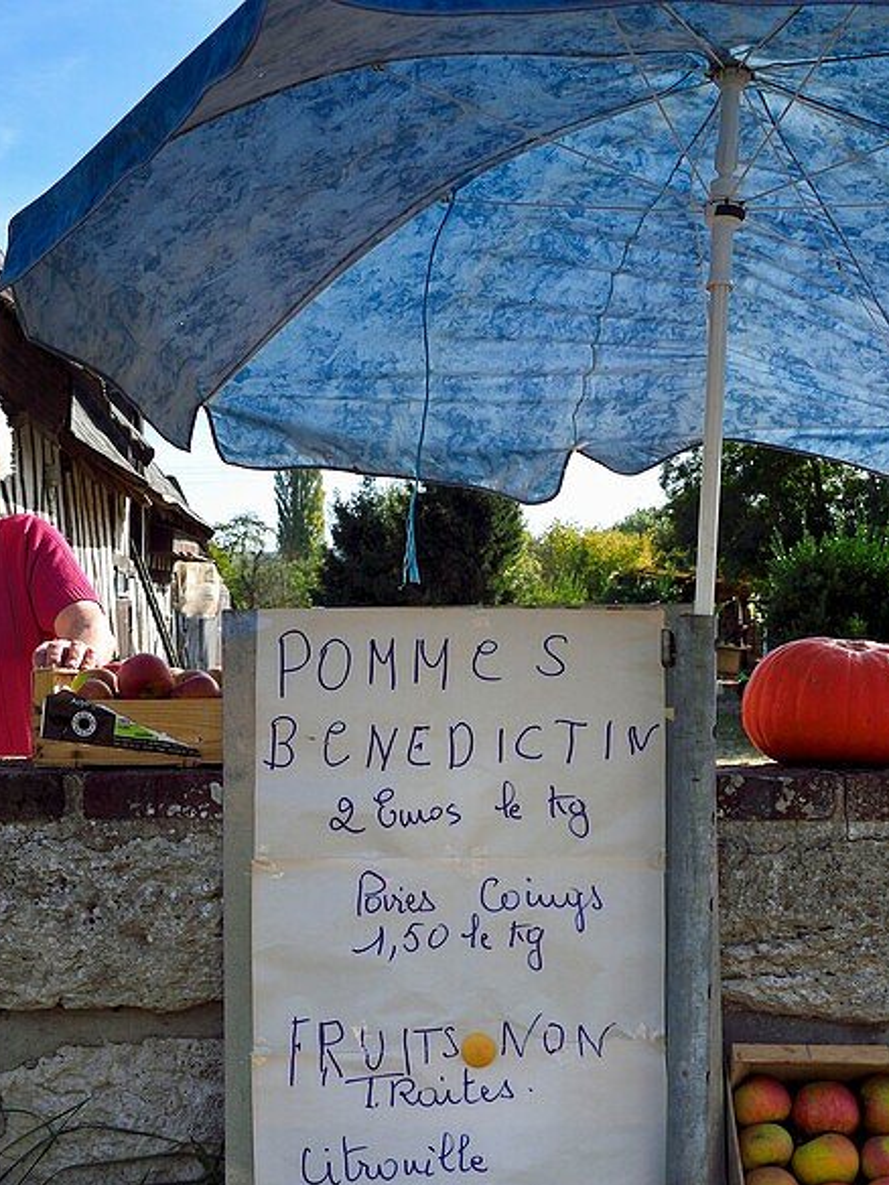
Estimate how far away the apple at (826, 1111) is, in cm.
221.1
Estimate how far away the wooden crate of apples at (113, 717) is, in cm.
228.5
